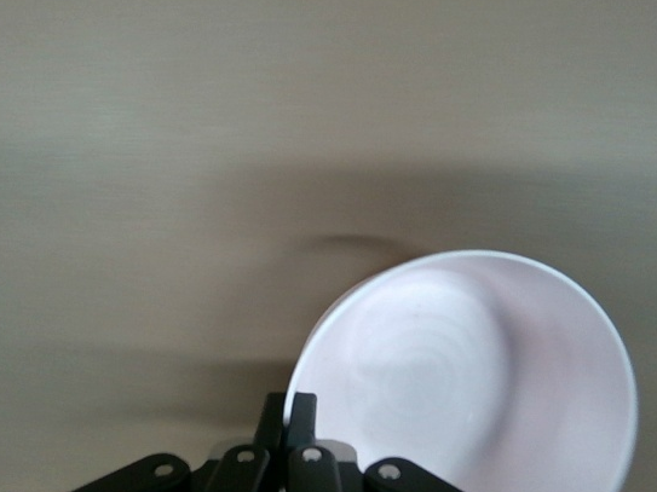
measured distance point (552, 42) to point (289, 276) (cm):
12.8
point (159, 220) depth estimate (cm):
17.5
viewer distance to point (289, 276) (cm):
18.1
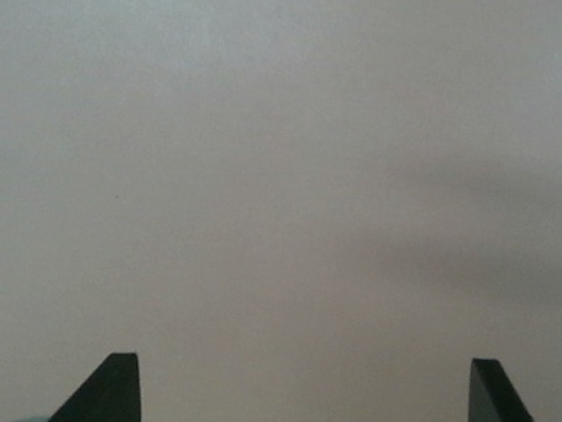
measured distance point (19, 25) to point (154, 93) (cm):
15.7
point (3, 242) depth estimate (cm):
66.5
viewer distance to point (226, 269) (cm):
63.8
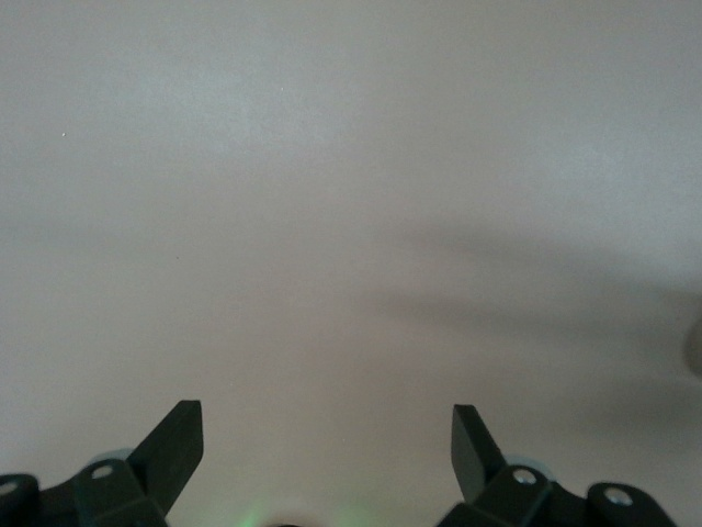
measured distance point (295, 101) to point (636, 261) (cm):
48.2
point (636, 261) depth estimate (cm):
54.8
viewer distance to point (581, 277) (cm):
55.6
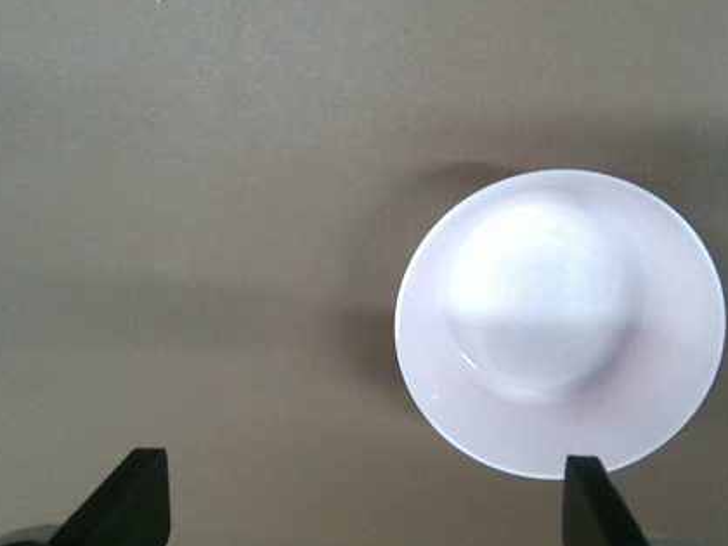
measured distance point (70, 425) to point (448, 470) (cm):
18.1
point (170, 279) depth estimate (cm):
30.7
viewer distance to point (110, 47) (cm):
28.3
